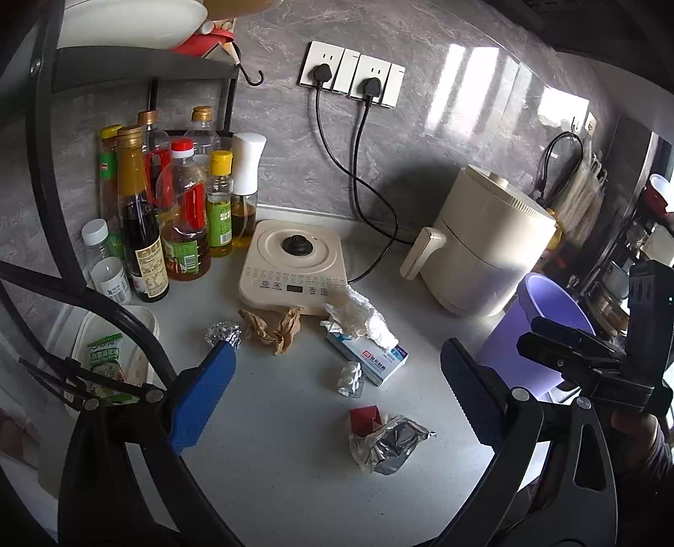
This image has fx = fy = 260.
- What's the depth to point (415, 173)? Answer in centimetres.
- 51.1 centimetres from the camera.
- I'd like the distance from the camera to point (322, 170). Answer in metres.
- That's 0.482 metres.
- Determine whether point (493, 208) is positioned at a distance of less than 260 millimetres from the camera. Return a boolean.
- false
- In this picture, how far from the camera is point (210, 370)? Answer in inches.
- The camera is 3.3 inches from point (210, 370).
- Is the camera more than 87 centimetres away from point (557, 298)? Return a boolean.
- false
